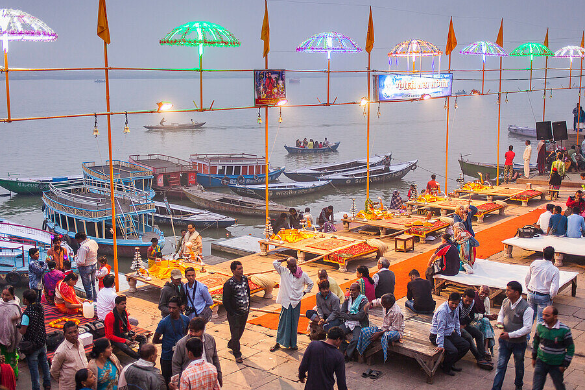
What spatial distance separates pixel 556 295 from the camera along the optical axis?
40.0 feet

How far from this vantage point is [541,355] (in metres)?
7.19

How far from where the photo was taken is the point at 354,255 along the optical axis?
14822 mm

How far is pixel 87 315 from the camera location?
9.85 meters

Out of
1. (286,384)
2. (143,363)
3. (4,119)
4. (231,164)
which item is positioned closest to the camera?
(143,363)

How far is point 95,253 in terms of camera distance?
12.6 meters

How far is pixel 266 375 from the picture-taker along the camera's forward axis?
28.5 feet

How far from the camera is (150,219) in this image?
34.6 metres

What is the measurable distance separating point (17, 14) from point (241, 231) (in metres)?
23.5

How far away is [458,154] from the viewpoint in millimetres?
70545

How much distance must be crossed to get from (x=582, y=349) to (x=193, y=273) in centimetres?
606

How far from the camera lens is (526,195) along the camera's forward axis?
73.8 ft

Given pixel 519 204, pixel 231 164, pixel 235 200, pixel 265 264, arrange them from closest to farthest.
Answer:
1. pixel 265 264
2. pixel 519 204
3. pixel 235 200
4. pixel 231 164

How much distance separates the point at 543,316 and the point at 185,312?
4568 millimetres

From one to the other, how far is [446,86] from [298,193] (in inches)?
875

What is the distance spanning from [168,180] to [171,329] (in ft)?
130

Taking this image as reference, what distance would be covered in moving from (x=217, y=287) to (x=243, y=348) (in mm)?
2769

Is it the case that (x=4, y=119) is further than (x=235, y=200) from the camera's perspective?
No

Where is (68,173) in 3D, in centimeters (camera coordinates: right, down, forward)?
(-2171, -207, 5905)

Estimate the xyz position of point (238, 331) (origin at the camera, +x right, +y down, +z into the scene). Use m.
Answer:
(-0.79, 2.01, 9.02)

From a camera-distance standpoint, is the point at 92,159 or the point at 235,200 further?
the point at 92,159

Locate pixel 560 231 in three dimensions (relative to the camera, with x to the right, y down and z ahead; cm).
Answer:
(652, 90, 1522)

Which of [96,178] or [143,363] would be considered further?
[96,178]
